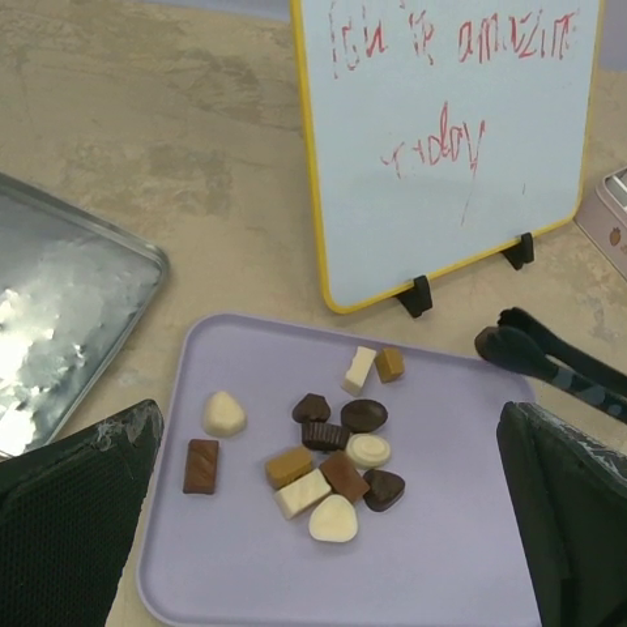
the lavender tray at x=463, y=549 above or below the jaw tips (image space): Below.
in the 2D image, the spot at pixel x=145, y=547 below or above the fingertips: Below.
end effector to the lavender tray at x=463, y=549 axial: 2.9 in.
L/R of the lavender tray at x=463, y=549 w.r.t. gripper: Right.
